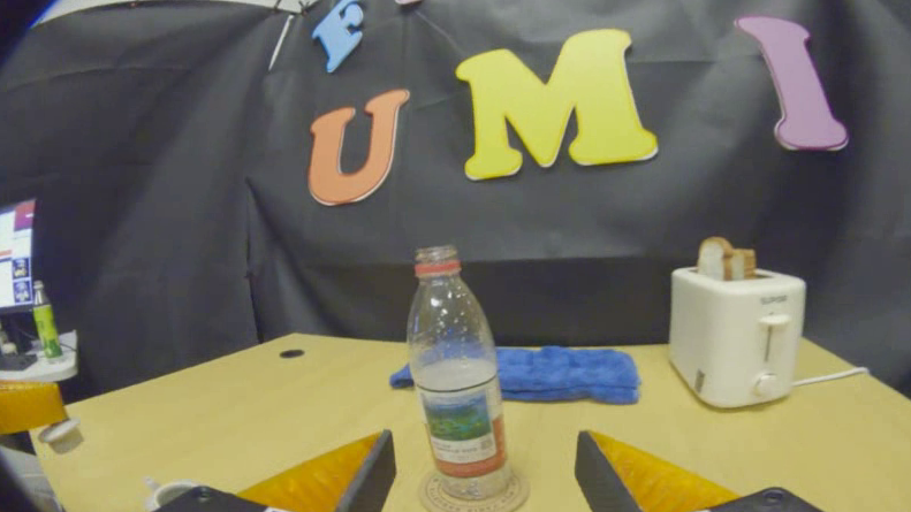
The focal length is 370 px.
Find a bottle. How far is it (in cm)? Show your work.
Position in the image: (453, 345)
Edges: (413, 378), (496, 368)
Size in pixels = √((496 − 413)² + (378 − 368)²) = 84 px
Real size ≈ 5.7 cm
Depth = focal length × real size ÷ size in pixels = 370 × 5.7 ÷ 84 = 25.1 cm
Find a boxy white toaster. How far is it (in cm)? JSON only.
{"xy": [734, 316], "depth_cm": 33.2}
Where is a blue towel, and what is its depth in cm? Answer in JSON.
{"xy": [549, 374], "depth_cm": 50.1}
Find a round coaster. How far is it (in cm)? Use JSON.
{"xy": [447, 506], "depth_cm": 25.0}
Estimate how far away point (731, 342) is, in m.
0.335
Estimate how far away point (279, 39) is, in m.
1.097
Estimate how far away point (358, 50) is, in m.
0.850
